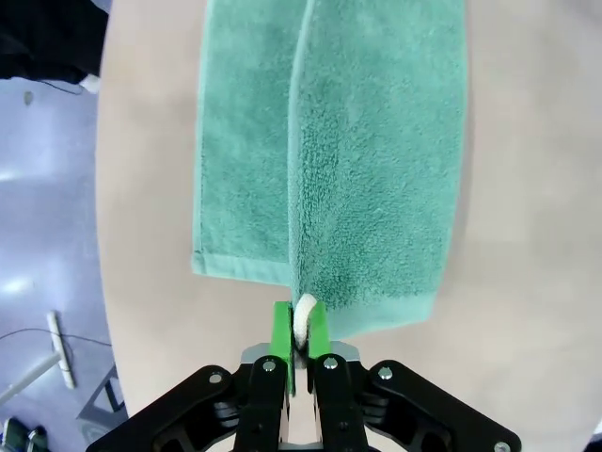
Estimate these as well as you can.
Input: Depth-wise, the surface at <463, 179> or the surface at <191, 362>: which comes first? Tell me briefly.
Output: Pretty sure it's the surface at <463, 179>.
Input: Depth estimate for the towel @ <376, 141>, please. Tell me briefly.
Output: Looks like 221 mm.
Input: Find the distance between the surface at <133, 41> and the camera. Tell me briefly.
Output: It's about 243 mm away.
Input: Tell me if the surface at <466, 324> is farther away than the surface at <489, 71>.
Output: Yes
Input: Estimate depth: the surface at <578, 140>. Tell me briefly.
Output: The surface at <578, 140> sits about 209 mm away.
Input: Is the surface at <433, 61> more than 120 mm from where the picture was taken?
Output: Yes
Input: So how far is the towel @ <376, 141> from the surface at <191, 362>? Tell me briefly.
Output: About 253 mm apart.
